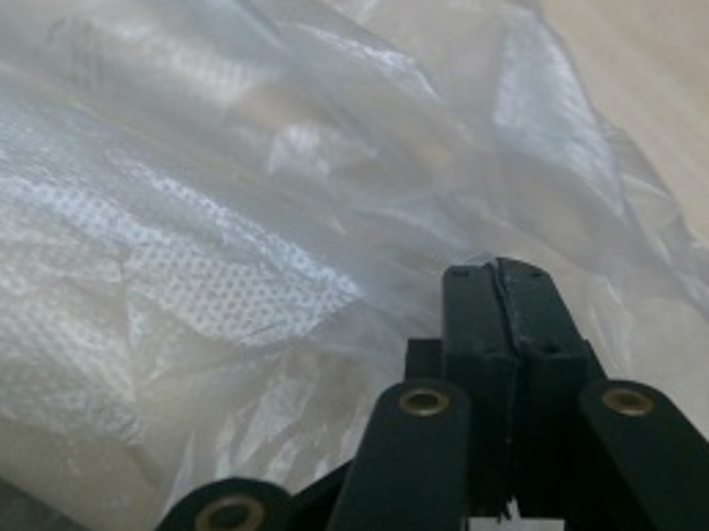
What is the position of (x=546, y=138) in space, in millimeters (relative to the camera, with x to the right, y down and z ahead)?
(44, -29, 131)

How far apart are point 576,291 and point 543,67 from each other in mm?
56

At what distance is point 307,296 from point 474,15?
0.084 m

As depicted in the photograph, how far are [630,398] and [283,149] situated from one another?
3.03 inches

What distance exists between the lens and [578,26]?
155 mm

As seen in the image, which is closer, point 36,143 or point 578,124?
point 36,143

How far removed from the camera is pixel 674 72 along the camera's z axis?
158 millimetres

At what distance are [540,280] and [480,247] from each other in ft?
0.106

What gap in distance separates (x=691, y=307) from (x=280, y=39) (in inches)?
4.38

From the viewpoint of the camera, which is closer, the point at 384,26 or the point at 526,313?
the point at 526,313

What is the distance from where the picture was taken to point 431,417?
6.9 cm

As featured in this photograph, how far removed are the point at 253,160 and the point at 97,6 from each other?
3.6 centimetres

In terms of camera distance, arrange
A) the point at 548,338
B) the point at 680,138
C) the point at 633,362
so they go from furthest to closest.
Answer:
the point at 680,138, the point at 633,362, the point at 548,338

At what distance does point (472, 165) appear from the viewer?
0.130 metres

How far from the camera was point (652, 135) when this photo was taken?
5.97 inches

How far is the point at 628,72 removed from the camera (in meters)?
0.155

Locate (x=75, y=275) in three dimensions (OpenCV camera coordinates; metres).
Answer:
(-0.044, 0.002, 0.102)

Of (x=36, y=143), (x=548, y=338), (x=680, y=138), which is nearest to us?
(x=548, y=338)

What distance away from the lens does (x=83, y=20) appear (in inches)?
4.25

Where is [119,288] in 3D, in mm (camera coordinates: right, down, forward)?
(-38, 4, 102)

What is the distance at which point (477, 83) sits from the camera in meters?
0.134

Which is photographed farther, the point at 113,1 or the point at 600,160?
the point at 600,160

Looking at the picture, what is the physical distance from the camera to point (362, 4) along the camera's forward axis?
0.439 feet
